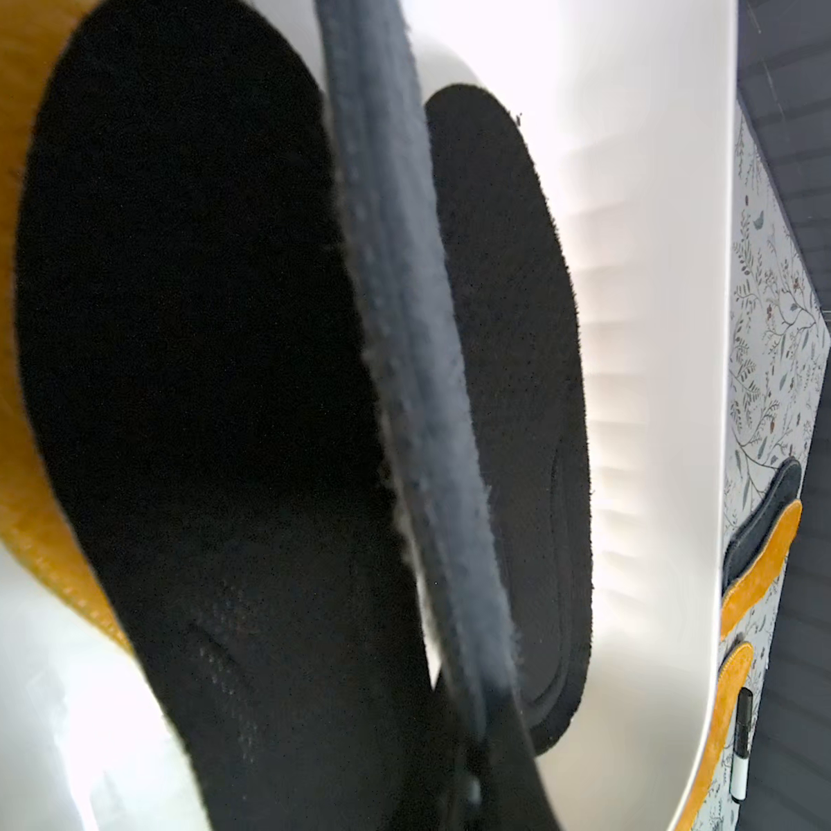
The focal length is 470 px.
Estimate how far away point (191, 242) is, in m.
0.092
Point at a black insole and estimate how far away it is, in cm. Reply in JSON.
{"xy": [503, 249], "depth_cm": 15.7}
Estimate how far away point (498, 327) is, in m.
0.159
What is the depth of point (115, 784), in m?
0.116
